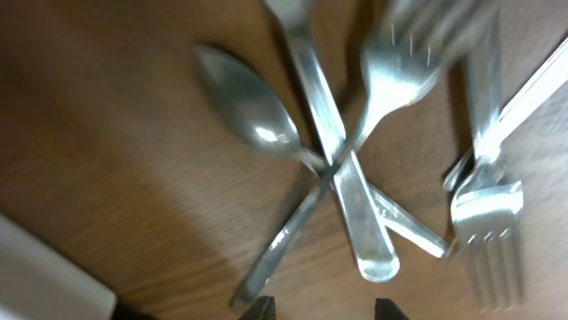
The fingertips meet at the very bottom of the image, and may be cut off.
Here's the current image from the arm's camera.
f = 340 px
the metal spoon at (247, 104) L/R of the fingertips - Left
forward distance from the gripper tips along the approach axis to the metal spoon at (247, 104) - 5 cm
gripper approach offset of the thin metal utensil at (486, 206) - 6 cm
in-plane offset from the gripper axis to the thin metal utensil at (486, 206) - Right 7 cm; up 0 cm
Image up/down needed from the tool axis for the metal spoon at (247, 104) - Up
